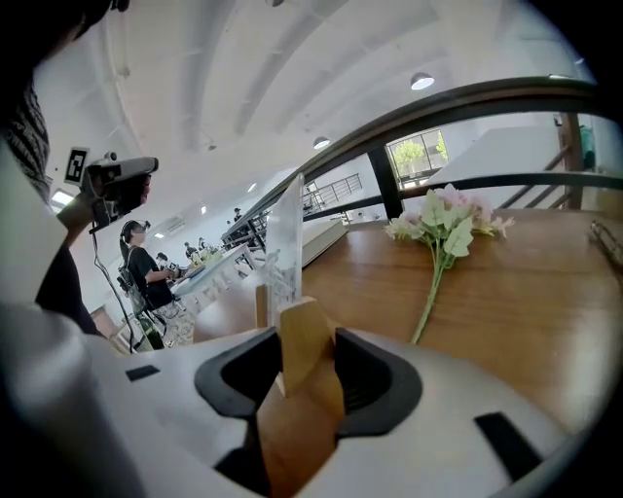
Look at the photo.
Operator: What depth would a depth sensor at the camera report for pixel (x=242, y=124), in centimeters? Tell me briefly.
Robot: 320.4 cm from the camera.
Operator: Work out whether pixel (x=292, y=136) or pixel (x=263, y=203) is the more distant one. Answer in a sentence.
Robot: Pixel (x=292, y=136) lies farther out.
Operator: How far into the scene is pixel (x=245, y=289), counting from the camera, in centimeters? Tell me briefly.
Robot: Somewhere near 43.3 cm.
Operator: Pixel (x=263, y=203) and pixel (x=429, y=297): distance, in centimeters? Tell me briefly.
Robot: 107.7 cm or so.
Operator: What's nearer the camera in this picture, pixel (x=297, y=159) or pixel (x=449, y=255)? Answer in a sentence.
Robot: Pixel (x=449, y=255) is the nearer one.
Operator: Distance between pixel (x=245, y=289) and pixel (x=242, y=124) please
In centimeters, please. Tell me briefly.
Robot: Close to 505.3 cm.
